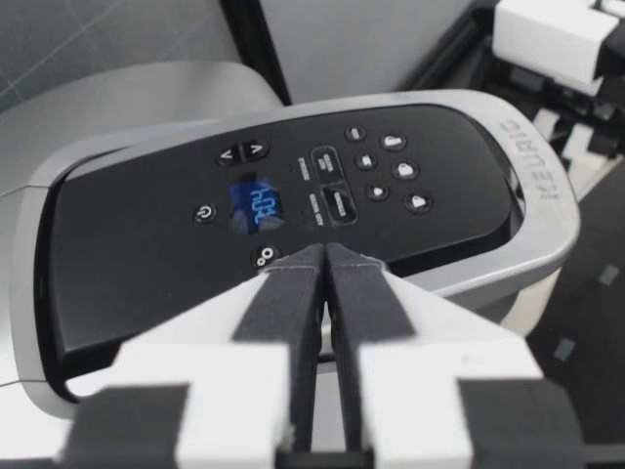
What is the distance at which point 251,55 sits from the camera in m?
0.444

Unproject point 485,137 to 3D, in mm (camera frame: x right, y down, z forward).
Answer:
(63, -38, 255)

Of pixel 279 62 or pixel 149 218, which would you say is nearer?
pixel 149 218

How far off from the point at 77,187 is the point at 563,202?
0.192 m

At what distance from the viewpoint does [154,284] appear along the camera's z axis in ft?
0.723

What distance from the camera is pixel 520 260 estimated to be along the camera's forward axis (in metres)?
0.222

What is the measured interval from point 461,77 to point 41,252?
1.680 feet

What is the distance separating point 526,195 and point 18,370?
0.193m

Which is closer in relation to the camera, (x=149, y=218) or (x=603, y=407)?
(x=149, y=218)

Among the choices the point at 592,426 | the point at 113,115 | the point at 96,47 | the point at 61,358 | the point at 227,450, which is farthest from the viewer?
the point at 592,426

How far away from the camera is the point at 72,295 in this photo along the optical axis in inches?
8.80

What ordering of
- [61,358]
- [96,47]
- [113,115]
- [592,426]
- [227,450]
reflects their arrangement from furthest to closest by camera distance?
[592,426] > [96,47] > [113,115] > [61,358] > [227,450]

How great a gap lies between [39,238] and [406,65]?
18.03 inches

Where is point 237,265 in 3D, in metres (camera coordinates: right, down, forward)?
(-0.033, 0.012, 0.220)

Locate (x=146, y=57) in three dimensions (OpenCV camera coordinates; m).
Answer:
(-0.116, -0.109, 0.391)

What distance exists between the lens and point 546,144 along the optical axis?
25.3 centimetres

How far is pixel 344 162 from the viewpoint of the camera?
24.2 centimetres

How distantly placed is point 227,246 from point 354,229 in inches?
1.82

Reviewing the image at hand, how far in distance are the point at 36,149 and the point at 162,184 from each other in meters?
0.076

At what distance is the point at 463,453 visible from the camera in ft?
0.181

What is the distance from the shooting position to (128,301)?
0.717 feet

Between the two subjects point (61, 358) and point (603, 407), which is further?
point (603, 407)

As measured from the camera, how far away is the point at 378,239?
223 millimetres
